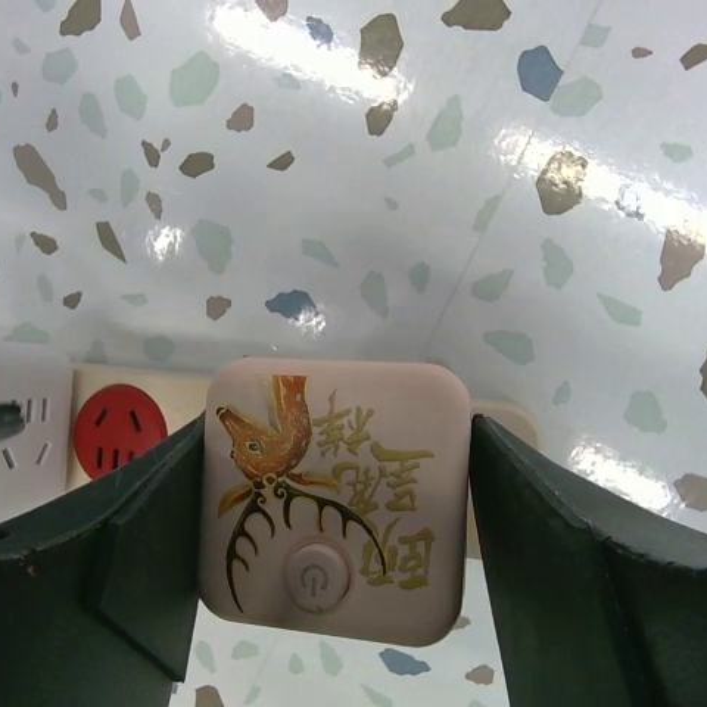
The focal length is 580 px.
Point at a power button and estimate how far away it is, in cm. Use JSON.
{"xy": [315, 570], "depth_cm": 11.6}
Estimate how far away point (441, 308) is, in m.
0.194
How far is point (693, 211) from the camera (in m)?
0.168
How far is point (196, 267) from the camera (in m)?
0.215
